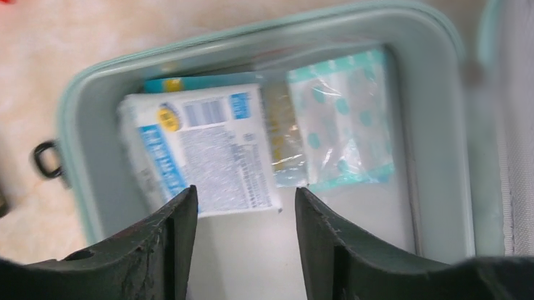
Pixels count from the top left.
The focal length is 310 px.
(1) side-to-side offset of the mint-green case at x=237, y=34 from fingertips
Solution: Left by 5 mm
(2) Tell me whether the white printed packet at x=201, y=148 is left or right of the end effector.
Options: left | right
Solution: left
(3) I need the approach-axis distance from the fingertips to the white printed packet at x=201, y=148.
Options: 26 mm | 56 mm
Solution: 56 mm
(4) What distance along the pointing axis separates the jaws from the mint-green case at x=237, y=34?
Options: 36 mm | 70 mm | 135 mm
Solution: 70 mm
